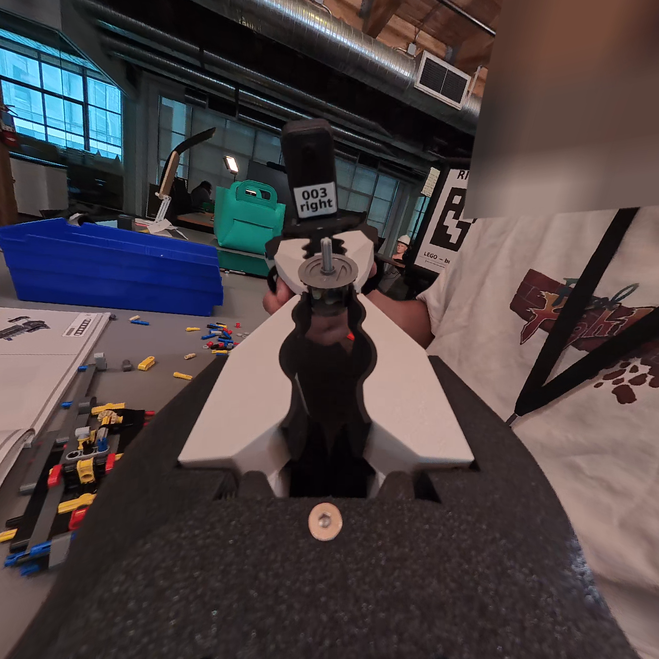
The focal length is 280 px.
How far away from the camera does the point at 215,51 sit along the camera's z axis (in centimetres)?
418.7

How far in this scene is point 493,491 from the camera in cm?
5.8

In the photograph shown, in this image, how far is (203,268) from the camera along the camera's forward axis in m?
0.47

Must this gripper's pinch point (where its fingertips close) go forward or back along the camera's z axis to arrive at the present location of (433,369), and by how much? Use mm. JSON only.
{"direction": "back", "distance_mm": 63}

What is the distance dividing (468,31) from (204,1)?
2834 millimetres

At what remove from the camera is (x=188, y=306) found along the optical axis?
499mm

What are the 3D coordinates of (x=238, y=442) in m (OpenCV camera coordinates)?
(-0.022, 0.027, 0.067)

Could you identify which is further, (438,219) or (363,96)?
(363,96)

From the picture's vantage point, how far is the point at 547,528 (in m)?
0.05

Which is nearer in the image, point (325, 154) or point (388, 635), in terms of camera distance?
point (388, 635)

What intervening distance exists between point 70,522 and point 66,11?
6.47 meters

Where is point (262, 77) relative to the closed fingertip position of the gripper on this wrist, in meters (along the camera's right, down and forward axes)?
(-1.059, -3.985, 4.234)

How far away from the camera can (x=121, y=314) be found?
0.45 meters

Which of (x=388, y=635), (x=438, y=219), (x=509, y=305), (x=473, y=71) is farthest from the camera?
(x=473, y=71)

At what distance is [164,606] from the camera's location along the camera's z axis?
4.0 cm

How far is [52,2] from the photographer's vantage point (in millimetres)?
3519

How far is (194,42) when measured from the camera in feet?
13.41

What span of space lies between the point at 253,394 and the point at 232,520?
35 millimetres

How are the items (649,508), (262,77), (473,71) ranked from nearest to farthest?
(649,508)
(473,71)
(262,77)

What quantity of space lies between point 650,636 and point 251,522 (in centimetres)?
34.7

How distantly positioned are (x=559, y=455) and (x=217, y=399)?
0.985 ft

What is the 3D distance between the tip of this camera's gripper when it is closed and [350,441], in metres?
0.17

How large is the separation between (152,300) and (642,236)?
0.61 metres

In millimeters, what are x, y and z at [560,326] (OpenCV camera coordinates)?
(216, -2, 259)

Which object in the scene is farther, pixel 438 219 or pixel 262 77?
pixel 262 77

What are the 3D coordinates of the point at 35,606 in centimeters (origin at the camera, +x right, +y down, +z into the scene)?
(-14.8, 13.9, 13.9)

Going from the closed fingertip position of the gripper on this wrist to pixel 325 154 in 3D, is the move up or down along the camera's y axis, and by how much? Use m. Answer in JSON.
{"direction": "up", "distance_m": 0.137}
